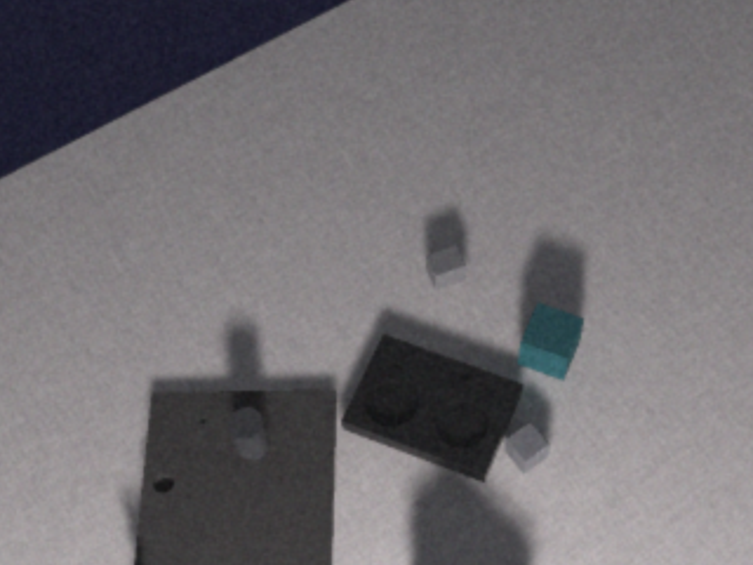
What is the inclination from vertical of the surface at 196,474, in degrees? 90
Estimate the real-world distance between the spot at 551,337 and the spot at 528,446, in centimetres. 10
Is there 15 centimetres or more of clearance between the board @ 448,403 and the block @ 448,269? nope
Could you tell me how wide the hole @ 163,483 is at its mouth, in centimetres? 2
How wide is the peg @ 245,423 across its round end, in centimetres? 3
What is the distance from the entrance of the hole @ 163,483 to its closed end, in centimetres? 1
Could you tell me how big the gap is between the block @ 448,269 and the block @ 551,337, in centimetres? 8
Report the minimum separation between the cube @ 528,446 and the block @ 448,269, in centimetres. 17
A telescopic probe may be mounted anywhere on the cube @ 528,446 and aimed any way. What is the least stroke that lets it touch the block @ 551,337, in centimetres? 6
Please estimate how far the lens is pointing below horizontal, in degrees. 60
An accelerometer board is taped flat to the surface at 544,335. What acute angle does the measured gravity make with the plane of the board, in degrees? 89
